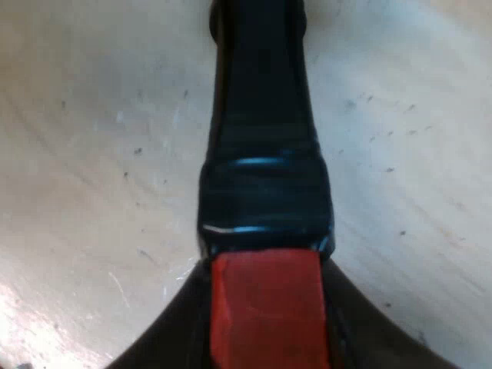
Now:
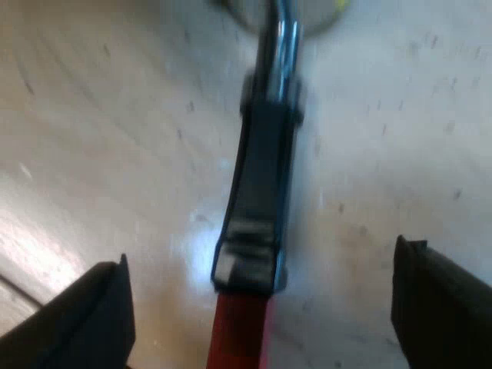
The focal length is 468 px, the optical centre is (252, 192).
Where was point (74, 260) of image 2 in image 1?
[11, 306]
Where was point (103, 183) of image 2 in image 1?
[48, 229]
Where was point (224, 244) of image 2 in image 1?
moved
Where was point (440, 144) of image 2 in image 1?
[383, 193]
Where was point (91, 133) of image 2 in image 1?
[42, 181]
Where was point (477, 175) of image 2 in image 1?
[420, 223]
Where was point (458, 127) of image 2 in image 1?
[399, 178]
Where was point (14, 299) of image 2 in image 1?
out of view
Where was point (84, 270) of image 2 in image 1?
[20, 316]
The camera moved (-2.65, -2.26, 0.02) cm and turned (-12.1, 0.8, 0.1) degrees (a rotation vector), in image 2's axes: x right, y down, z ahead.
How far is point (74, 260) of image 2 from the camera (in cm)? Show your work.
In image 1: (11, 306)
Lens distortion: small
Corrected for the turn = (11, 306) rotated by (12.1, -0.8, -0.1) degrees = (10, 206)
Shift in x = 10 − 74 = -64 px
Pixels from centre = 10 − 252 = -242 px
Depth = (focal length × move right − pixels from centre × move ahead) / shift = (468 × (-2.65) − (-242) × 0.02) / (-64) = (-1240.2 − (-4.84)) / (-64) = -1235.36 / (-64) = 19.3 cm
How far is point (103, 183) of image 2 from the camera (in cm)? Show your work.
In image 1: (48, 229)
Lens distortion: small
Corrected for the turn = (48, 229) rotated by (12.1, -0.8, -0.1) degrees = (39, 130)
Shift in x = 39 − 103 = -64 px
Pixels from centre = 39 − 252 = -213 px
Depth = (focal length × move right − pixels from centre × move ahead) / shift = (468 × (-2.65) − (-213) × 0.02) / (-64) = (-1240.2 − (-4.26)) / (-64) = -1235.94 / (-64) = 19.3 cm
